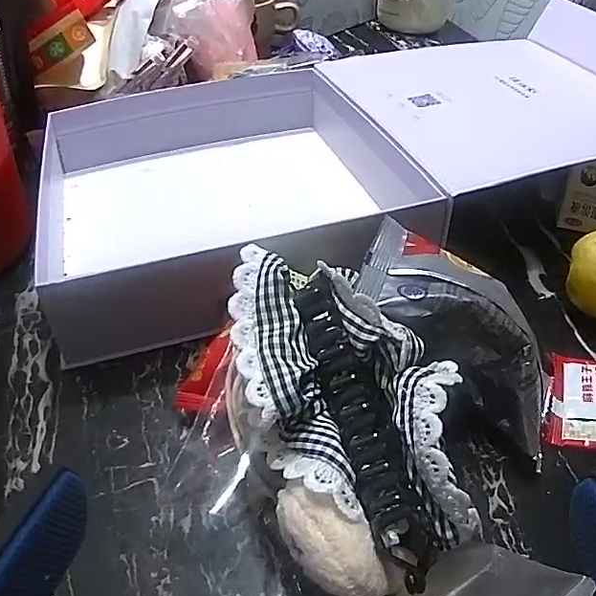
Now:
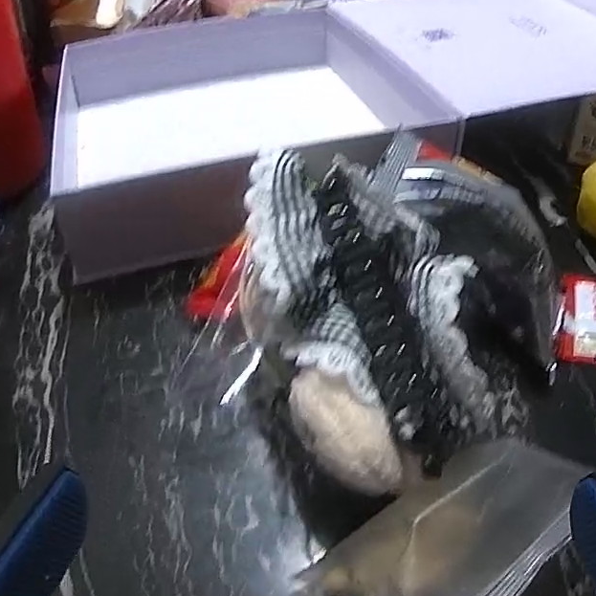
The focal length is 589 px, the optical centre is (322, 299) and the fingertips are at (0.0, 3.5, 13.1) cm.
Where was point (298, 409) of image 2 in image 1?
[286, 523]
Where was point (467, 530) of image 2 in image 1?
out of view
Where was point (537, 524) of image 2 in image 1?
out of view
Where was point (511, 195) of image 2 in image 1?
[498, 289]
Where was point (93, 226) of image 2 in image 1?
[79, 313]
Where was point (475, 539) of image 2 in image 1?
out of view
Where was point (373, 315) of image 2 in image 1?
[358, 429]
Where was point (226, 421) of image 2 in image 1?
[216, 523]
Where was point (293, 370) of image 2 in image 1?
[280, 482]
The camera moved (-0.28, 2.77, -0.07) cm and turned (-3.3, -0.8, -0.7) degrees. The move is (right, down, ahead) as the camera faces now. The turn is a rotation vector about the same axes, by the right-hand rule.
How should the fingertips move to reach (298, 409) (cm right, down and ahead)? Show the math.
In image 1: (286, 523)
Lens distortion: too large to triangulate
Depth by eye ≈ 19.2 cm
Right of the camera = (x - centre x) · depth / focal length = (298 - 322) · 19.2 / 589 = -0.8 cm
Down from the camera = (y - centre y) · depth / focal length = (409 - 299) · 19.2 / 589 = 3.6 cm
From the fingertips = (right, down, depth) - fingertips = (-0.8, 3.6, 19.2) - (0.0, 3.5, 13.1) = (-0.8, 0.1, 6.1) cm
Would closing now pinch that exact spot? no
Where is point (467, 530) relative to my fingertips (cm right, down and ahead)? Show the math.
In image 1: out of view, so can't triangulate
Depth by eye ≈ 16.4 cm
Right of the camera ≈ 4.4 cm
Down from the camera ≈ 7.0 cm
From the fingertips = (right, down, depth) - fingertips = (4.4, 7.0, 16.4) - (0.0, 3.5, 13.1) = (4.4, 3.5, 3.3) cm
Would closing now pinch that exact spot? no
